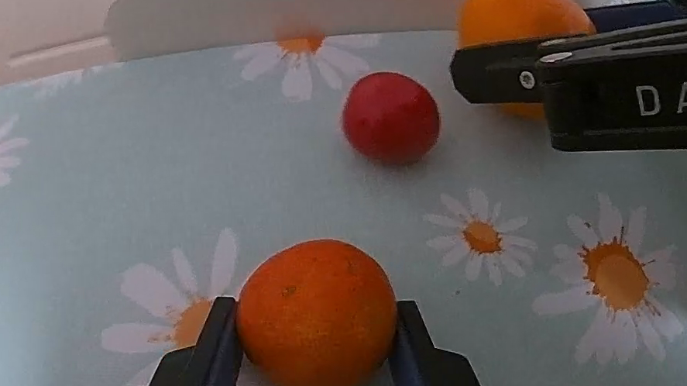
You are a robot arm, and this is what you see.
The red fruit has a width of 33 mm.
Of the small orange and the red fruit, the more remote from the camera is the red fruit.
